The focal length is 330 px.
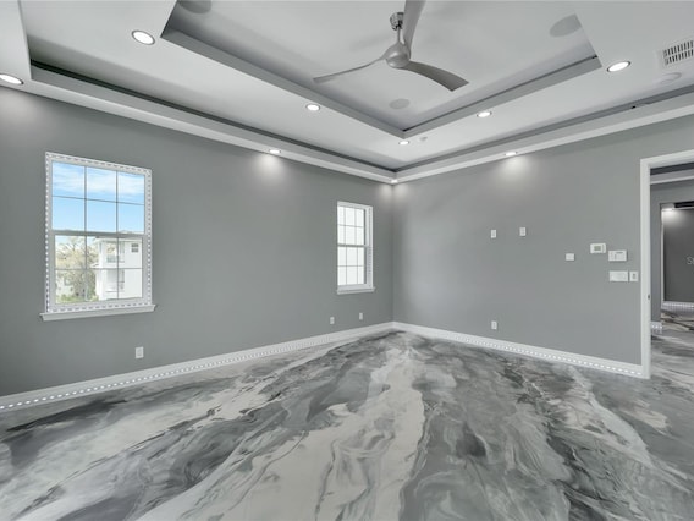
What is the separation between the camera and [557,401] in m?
3.08

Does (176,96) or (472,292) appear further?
(472,292)

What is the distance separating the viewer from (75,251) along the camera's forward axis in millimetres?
3151

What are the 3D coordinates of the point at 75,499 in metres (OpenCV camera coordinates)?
(-1.50, 1.32, 1.77)

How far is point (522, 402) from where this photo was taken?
120 inches

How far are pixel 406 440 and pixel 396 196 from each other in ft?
15.5

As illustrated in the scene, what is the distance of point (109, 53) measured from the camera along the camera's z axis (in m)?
2.65

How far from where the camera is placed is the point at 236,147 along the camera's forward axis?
423cm

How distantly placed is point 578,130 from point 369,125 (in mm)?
2486

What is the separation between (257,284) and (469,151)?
373 cm

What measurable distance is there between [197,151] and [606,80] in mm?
4323

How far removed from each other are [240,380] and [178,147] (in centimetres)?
275

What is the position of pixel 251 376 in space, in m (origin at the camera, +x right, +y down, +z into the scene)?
(-1.09, 1.31, 3.67)

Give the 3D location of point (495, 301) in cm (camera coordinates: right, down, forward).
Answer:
(224, 62, 499)

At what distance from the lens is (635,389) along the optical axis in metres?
3.38

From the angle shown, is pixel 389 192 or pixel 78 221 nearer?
pixel 78 221

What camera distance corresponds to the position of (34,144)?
2.90 meters

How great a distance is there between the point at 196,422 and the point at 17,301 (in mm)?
1956

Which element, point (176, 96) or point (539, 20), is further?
point (176, 96)

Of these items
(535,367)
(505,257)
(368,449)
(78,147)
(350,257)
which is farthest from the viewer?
(350,257)

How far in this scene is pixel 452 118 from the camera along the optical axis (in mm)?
4029

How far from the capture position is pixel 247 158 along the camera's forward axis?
171 inches

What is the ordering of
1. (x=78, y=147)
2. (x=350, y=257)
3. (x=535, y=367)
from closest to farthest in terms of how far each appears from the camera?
(x=78, y=147) < (x=535, y=367) < (x=350, y=257)
